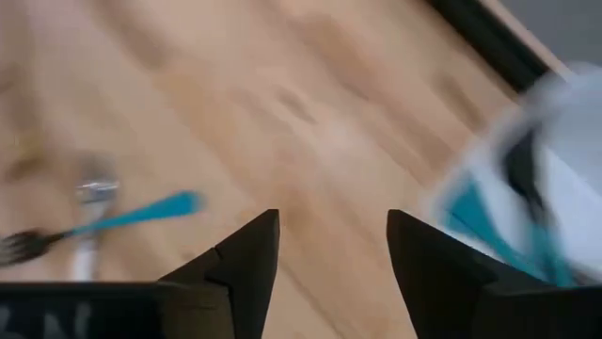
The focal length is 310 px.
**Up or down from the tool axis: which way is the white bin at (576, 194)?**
Move the gripper down.

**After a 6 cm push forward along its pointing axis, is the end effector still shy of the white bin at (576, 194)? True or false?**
true

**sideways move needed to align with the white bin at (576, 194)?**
That's 20.3 cm to the right.

